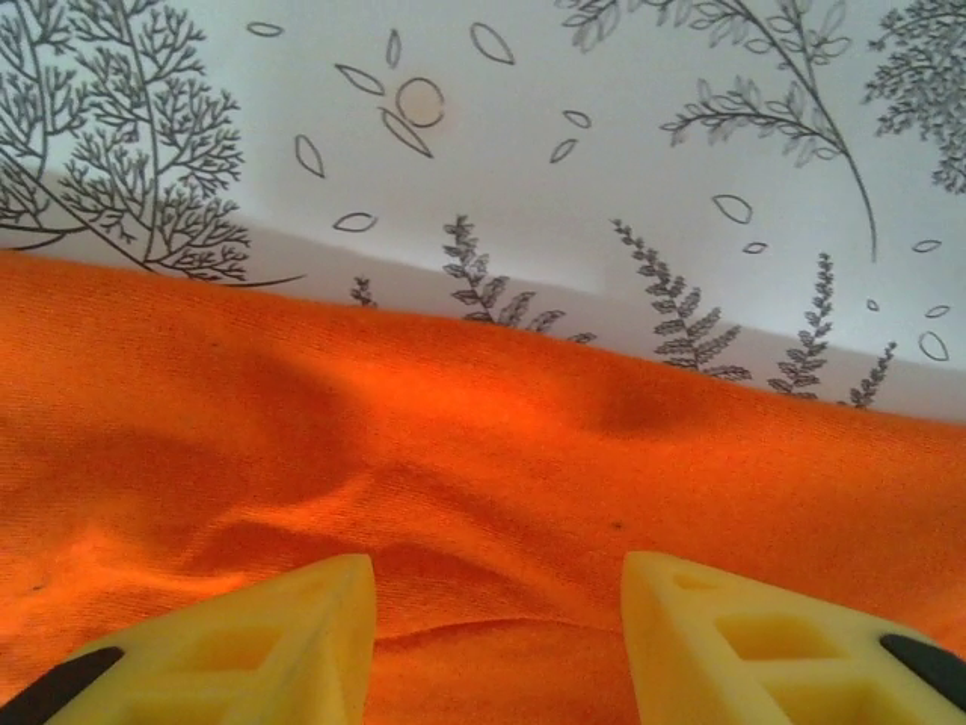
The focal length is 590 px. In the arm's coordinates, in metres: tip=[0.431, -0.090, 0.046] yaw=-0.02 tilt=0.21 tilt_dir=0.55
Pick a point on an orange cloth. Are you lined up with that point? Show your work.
Orange cloth: at (206, 438)
Going straight down, the gripper lands at: (477, 500)
Gap right in the picture ~ -0.047 m
Gap up in the picture ~ 0.018 m
Picture right, in the arm's axes = (cos(yaw), sin(yaw)) = (cos(-0.02), sin(-0.02)) = (1.000, -0.020)
Picture up, in the arm's axes = (-sin(yaw), cos(yaw)) = (0.020, 1.000)
Move = gap right * picture right + gap up * picture up = -0.047 * (1.000, -0.020) + 0.018 * (0.020, 1.000) = (-0.047, 0.019) m
Goal = tip + move = (0.431, -0.090) + (-0.047, 0.019) = (0.384, -0.071) m
Distance to move = sqrt((-0.047)**2 + 0.019**2) = 0.051 m
Lined up (within 0.02 m)? 0.051 >= 0.02, so no
